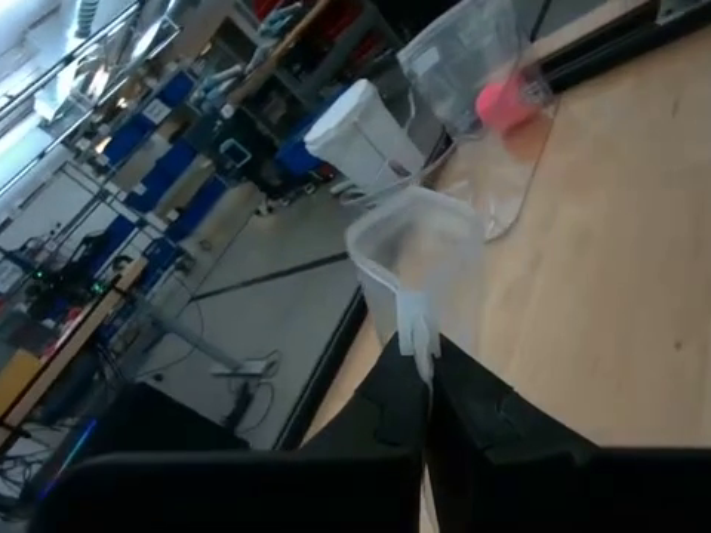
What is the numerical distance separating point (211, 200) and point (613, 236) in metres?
5.489

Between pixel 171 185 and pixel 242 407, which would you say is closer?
pixel 242 407

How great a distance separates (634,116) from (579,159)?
0.192 ft

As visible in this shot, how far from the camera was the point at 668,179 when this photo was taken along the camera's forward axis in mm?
347

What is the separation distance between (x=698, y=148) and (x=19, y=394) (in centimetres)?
236.4

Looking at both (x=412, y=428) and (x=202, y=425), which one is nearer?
(x=412, y=428)

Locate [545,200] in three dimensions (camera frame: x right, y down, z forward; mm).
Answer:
(178, -62, 440)

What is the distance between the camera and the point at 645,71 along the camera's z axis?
0.456 m

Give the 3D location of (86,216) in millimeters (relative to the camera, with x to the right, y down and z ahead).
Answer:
(-2834, -523, 5189)

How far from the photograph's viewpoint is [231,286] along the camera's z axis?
13.230 ft

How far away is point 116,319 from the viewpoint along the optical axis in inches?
91.34

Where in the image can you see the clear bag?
(412, 320)

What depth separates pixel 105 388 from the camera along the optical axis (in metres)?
2.379

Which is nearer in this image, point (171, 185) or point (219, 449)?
point (219, 449)

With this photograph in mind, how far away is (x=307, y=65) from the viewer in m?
3.749

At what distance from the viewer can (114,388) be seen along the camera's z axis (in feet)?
7.776

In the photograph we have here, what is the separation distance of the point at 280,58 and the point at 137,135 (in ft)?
9.157

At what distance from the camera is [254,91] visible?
354.3cm
